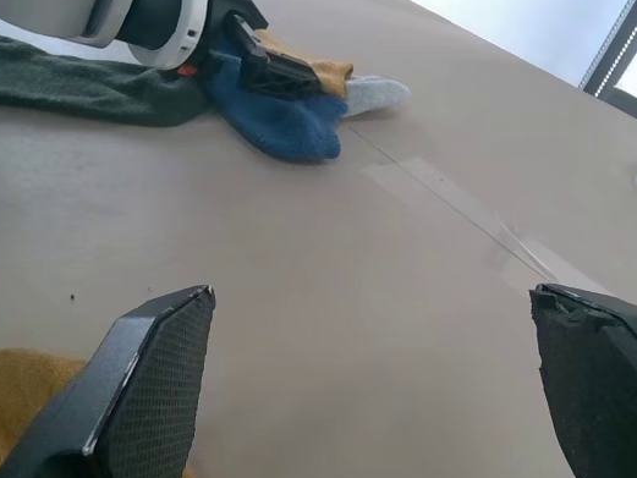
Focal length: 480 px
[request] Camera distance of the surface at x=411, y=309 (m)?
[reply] It's roughly 0.237 m from the lens.
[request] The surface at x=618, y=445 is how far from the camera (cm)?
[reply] 6.7 cm or so.
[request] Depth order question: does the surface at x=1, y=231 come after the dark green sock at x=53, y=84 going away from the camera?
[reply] no
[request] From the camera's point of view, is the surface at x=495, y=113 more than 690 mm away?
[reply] no
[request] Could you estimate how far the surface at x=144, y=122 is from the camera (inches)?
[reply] Its depth is about 11.9 in.
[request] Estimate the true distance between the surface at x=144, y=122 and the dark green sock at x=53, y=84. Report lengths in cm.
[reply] Just about 6.2 cm.
